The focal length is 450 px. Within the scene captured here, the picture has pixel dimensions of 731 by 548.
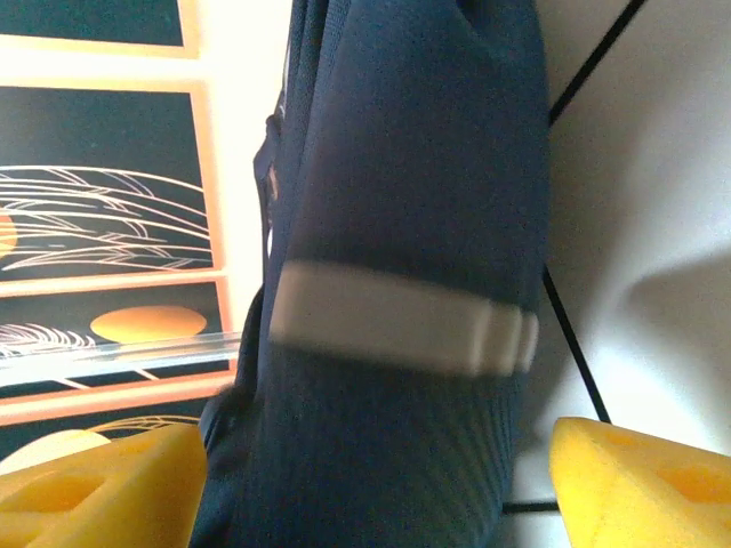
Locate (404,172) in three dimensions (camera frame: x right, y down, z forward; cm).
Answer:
(0.8, -2.0, 8.7)

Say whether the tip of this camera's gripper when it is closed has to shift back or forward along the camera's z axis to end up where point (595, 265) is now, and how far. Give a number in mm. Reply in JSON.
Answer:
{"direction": "forward", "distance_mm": 24}

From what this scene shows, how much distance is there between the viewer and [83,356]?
2.616 feet

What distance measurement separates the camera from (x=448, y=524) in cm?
8.9

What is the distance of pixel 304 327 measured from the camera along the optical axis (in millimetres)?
85

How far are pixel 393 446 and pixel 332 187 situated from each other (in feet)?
0.166

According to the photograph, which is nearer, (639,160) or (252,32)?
(639,160)

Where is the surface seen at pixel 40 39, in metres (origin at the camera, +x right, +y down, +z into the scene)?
(-0.228, -0.169, 0.315)

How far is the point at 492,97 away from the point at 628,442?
0.230 feet

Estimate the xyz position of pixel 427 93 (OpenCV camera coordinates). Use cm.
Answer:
(1.2, -3.7, 8.9)

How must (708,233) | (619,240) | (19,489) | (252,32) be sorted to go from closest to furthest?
(19,489) < (708,233) < (619,240) < (252,32)

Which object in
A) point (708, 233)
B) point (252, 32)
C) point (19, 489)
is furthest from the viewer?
point (252, 32)

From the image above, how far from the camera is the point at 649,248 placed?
3.99 inches

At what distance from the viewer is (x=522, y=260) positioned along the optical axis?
9.3cm

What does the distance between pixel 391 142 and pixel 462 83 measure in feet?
0.065

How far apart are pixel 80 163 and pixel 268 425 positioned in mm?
442

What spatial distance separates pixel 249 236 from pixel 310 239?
1.682ft

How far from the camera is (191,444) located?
0.088 meters

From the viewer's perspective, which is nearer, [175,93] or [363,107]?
[363,107]

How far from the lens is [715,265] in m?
0.088

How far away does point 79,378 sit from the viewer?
2.623ft

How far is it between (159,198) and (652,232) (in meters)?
0.487

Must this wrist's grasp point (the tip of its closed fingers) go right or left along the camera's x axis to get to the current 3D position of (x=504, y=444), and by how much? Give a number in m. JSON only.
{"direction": "right", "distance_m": 0.028}

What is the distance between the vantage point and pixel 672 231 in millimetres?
96

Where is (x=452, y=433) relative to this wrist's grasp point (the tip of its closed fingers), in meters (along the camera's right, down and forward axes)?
(0.015, -0.004, -0.005)

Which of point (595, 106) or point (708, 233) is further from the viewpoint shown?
point (595, 106)

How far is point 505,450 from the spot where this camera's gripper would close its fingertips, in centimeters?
2.9
